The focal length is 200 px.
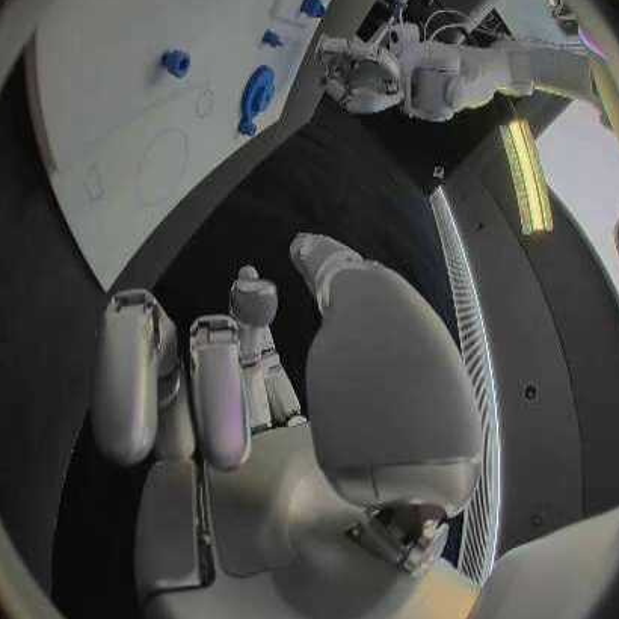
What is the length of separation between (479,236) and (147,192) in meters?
2.946

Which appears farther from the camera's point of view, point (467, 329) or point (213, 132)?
point (467, 329)

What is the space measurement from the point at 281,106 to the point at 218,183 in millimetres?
185

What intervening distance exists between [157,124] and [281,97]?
0.935 ft

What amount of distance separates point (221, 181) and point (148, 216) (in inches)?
7.06

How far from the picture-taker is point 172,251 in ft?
0.836

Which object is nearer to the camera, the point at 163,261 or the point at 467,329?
the point at 163,261

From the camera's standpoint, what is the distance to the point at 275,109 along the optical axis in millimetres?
303

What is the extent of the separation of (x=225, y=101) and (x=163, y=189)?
100 mm

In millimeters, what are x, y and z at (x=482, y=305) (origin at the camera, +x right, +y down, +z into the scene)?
(1838, -26, 1701)

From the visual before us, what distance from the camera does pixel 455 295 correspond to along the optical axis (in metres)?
2.077

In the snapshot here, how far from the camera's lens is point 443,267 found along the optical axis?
7.198 ft

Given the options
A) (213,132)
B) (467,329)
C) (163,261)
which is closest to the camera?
(213,132)

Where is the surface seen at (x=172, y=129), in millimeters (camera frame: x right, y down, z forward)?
(-114, -120, 120)

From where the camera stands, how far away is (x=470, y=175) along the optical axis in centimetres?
220.9

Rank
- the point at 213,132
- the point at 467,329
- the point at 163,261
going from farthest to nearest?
1. the point at 467,329
2. the point at 163,261
3. the point at 213,132

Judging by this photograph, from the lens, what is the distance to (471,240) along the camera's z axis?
2037 mm

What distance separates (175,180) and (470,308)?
253.8 centimetres

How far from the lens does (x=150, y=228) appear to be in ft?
0.533

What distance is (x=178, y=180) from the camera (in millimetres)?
171

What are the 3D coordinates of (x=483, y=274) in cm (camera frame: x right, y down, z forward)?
(196.3, -31.3, 177.7)

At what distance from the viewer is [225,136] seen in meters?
0.209
